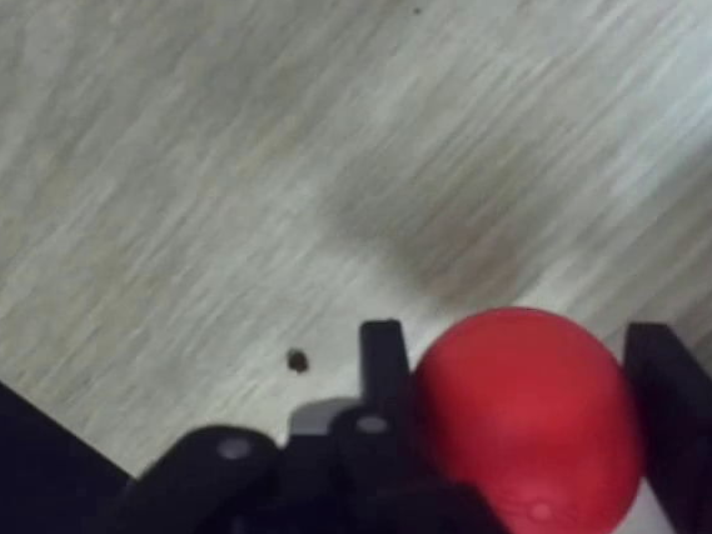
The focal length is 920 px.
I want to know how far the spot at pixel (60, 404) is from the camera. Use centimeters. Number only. 20.5
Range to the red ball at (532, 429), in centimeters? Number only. 14.0
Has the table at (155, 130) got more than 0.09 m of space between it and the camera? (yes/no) yes
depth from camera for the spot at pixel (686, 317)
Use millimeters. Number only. 194
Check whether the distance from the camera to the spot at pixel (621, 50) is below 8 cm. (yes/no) no
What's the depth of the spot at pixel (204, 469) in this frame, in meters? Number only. 0.113
